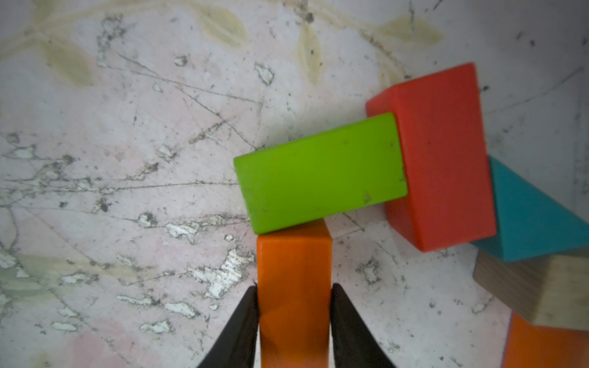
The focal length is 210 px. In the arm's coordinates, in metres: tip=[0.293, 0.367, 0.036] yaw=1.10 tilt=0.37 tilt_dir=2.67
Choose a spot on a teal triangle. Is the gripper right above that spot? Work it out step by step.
Teal triangle: pixel (535, 219)
Where the gripper would land: (293, 298)
Offset right in the picture ≈ 0.089 m
Offset up in the picture ≈ 0.040 m
Picture right, in the arm's axes = (cos(yaw), sin(yaw)) = (cos(1.10), sin(1.10)) = (0.454, 0.891)
Picture up, in the arm's axes = (-sin(yaw), cos(yaw)) = (-0.891, 0.454)
Move = offset right · picture right + offset up · picture up = 0.089 · (0.454, 0.891) + 0.040 · (-0.891, 0.454) = (0.005, 0.097) m
New position = tip + move = (0.293, 0.367) + (0.005, 0.097) = (0.298, 0.464) m
Distance to move = √(0.005² + 0.097²) = 0.097 m
Lined up (within 0.02 m)? 0.097 ≥ 0.02, so no
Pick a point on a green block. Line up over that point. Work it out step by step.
Green block: pixel (318, 171)
Where the gripper would land: (293, 298)
Offset right in the picture ≈ 0.009 m
Offset up in the picture ≈ 0.056 m
Picture right, in the arm's axes = (cos(yaw), sin(yaw)) = (cos(1.10), sin(1.10)) = (0.454, 0.891)
Picture up, in the arm's axes = (-sin(yaw), cos(yaw)) = (-0.891, 0.454)
Move = offset right · picture right + offset up · picture up = 0.009 · (0.454, 0.891) + 0.056 · (-0.891, 0.454) = (-0.046, 0.033) m
New position = tip + move = (0.293, 0.367) + (-0.046, 0.033) = (0.247, 0.400) m
Distance to move = √((-0.046)² + 0.033²) = 0.057 m
Lined up before moving (within 0.02 m)? 0.057 ≥ 0.02, so no
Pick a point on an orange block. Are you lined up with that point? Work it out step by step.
Orange block: pixel (294, 261)
Where the gripper would land: (293, 298)
Offset right in the picture ≈ 0.000 m
Offset up in the picture ≈ 0.022 m
Picture right, in the arm's axes = (cos(yaw), sin(yaw)) = (cos(1.10), sin(1.10)) = (0.454, 0.891)
Picture up, in the arm's axes = (-sin(yaw), cos(yaw)) = (-0.891, 0.454)
Move = offset right · picture right + offset up · picture up = 0.000 · (0.454, 0.891) + 0.022 · (-0.891, 0.454) = (-0.020, 0.010) m
New position = tip + move = (0.293, 0.367) + (-0.020, 0.010) = (0.273, 0.377) m
Distance to move = √((-0.020)² + 0.010²) = 0.022 m
Lined up (within 0.02 m)? 0.022 ≥ 0.02, so no
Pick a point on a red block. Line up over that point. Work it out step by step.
Red block: pixel (442, 153)
Where the gripper would land: (293, 298)
Offset right in the picture ≈ 0.053 m
Offset up in the picture ≈ 0.062 m
Picture right, in the arm's axes = (cos(yaw), sin(yaw)) = (cos(1.10), sin(1.10)) = (0.454, 0.891)
Picture up, in the arm's axes = (-sin(yaw), cos(yaw)) = (-0.891, 0.454)
Move = offset right · picture right + offset up · picture up = 0.053 · (0.454, 0.891) + 0.062 · (-0.891, 0.454) = (-0.031, 0.075) m
New position = tip + move = (0.293, 0.367) + (-0.031, 0.075) = (0.262, 0.442) m
Distance to move = √((-0.031)² + 0.075²) = 0.081 m
Lined up before moving (within 0.02 m)? 0.081 ≥ 0.02, so no
